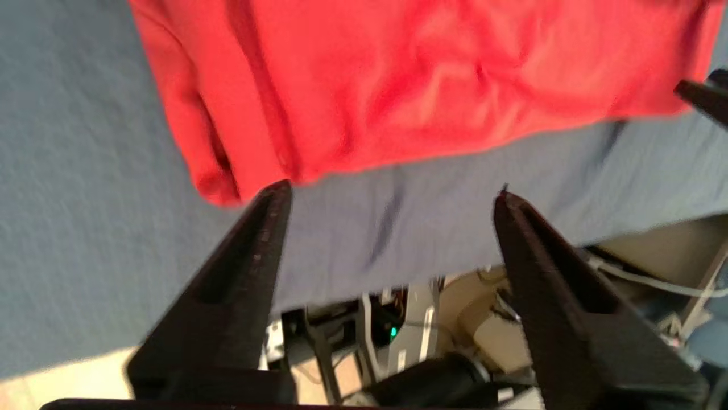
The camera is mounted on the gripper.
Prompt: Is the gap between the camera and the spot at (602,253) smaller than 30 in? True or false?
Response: false

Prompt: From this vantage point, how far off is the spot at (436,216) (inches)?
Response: roughly 11.2 in

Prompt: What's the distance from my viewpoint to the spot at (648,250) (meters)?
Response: roughly 1.186 m

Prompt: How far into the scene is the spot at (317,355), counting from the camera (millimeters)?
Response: roughly 798 mm

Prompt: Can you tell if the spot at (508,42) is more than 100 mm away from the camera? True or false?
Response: true

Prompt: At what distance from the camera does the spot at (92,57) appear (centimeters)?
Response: roughly 13.7 cm

